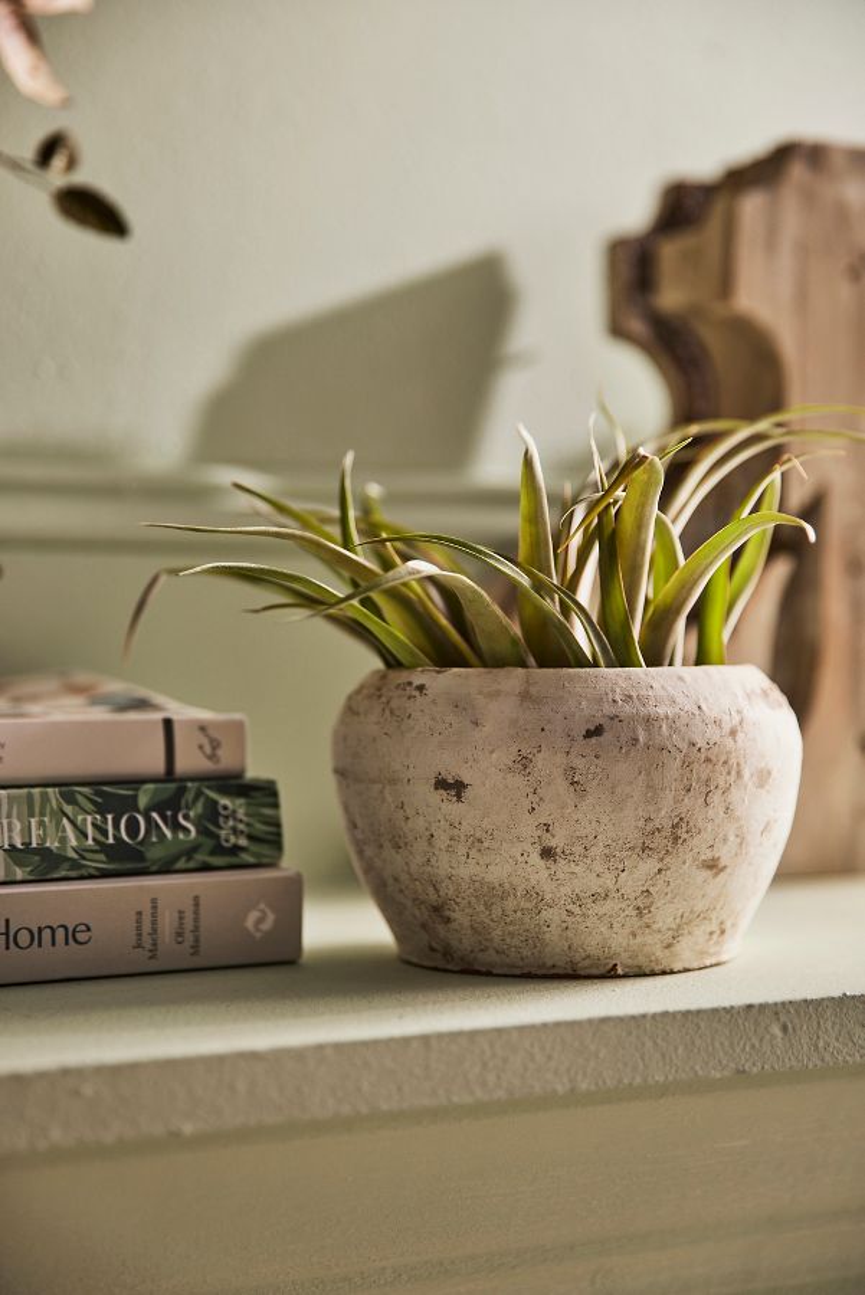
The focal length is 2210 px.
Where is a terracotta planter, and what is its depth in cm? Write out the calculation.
Pixel: (567, 813)
Opposite edges: (347, 813), (792, 813)
Size in pixels = 792 − 347 = 445 px
Real size ≈ 17.2 cm
Distance = focal length × real size / size in pixels = 2210 × 17.2 / 445 = 85.4 cm
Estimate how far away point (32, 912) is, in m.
0.866
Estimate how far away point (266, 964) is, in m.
0.904
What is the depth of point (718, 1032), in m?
0.808
